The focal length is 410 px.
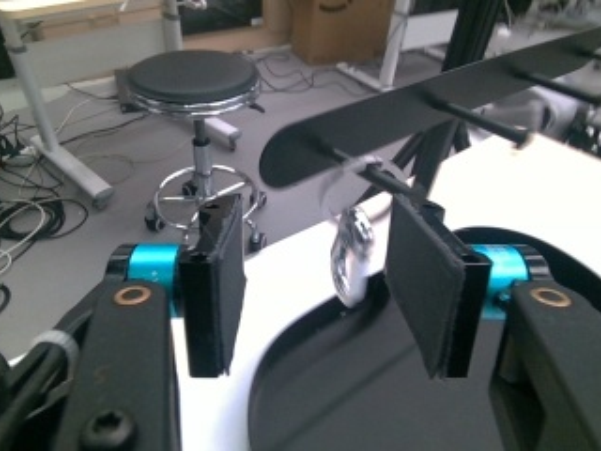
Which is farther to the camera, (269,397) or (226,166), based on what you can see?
(226,166)

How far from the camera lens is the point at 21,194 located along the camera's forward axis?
134.7 centimetres

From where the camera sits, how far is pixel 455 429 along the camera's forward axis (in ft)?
0.839

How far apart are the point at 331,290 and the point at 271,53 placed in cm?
248.0

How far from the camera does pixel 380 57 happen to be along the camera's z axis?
2.527m

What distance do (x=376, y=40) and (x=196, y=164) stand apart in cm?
174.6

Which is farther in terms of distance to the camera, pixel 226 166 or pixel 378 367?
pixel 226 166

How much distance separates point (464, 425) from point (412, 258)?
0.697 ft

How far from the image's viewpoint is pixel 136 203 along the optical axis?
4.499ft

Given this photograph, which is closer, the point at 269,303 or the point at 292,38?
the point at 269,303

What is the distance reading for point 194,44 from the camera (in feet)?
7.612

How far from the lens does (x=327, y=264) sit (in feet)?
1.178

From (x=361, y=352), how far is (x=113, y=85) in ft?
7.113

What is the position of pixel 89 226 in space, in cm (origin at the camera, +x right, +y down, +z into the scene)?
(-67.6, 0.3, 127.0)

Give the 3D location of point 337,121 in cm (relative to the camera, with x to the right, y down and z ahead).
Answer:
(1.2, -3.6, 14.1)

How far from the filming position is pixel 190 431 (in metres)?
0.240

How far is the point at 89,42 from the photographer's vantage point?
1.386 metres

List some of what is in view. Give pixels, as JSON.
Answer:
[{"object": "peg", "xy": [372, 171]}, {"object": "small silver ring", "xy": [350, 256]}]
